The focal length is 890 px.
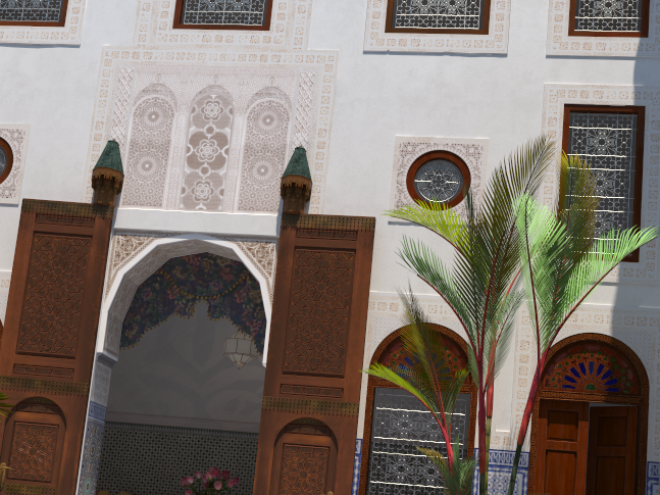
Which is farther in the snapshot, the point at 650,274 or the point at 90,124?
the point at 90,124

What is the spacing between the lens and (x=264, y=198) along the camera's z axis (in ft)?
18.6

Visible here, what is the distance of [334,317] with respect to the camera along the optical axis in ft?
17.4

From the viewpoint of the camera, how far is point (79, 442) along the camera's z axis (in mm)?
5256

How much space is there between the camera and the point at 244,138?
229 inches

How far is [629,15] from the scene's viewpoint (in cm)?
816

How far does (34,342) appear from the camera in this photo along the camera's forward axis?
5.46 m

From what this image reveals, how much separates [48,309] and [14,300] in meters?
0.22

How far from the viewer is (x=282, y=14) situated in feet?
19.8

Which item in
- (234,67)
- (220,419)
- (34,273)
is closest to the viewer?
(34,273)

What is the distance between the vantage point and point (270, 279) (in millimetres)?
5497

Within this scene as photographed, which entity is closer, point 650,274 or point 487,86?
point 650,274

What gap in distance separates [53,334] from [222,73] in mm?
1973

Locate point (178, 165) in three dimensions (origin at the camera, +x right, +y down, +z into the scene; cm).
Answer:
(-96, -50, 581)

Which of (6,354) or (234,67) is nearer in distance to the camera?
(6,354)

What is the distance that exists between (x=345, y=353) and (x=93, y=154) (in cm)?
212

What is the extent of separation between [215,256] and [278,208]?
0.57 m

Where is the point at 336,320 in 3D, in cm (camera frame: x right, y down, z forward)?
(4, 43, 530)

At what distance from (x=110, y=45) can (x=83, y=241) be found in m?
1.36

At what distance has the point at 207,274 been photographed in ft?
19.2

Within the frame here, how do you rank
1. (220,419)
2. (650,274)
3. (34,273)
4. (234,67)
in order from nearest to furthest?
1. (650,274)
2. (34,273)
3. (234,67)
4. (220,419)

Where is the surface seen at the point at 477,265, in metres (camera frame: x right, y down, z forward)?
(0.71, 0.09, 4.30)

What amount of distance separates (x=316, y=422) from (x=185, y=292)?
132cm
